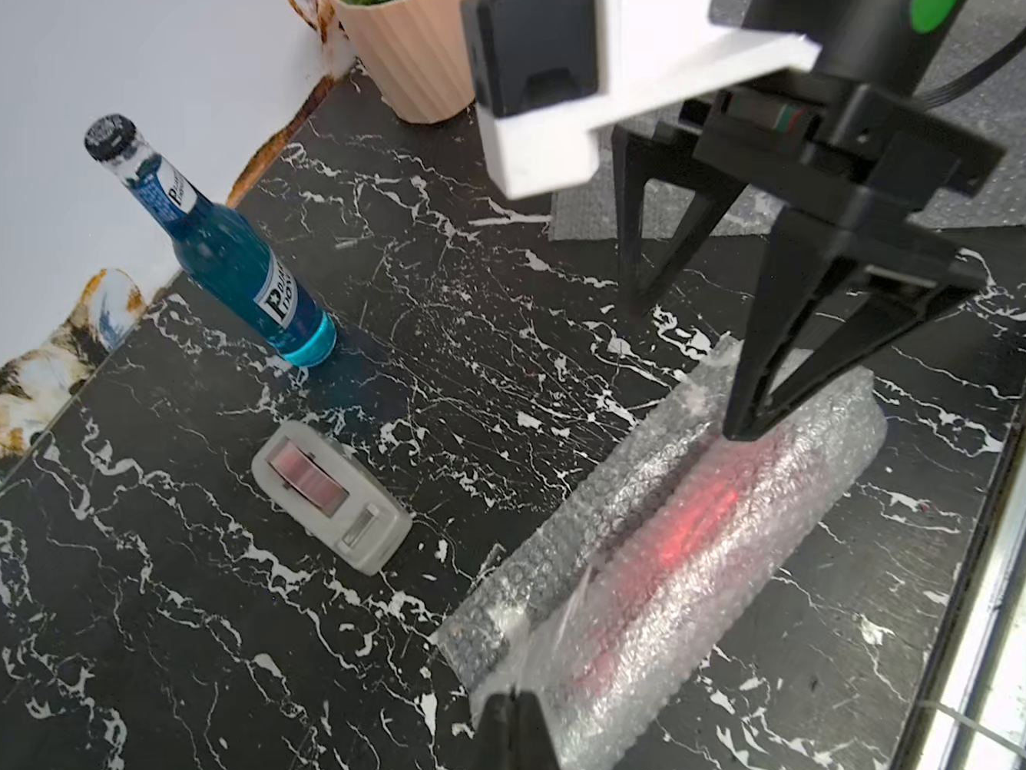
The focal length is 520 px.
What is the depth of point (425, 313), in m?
0.463
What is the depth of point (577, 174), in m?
0.141
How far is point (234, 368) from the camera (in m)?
0.483
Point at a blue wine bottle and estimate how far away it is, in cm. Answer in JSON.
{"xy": [226, 257], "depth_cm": 34.9}
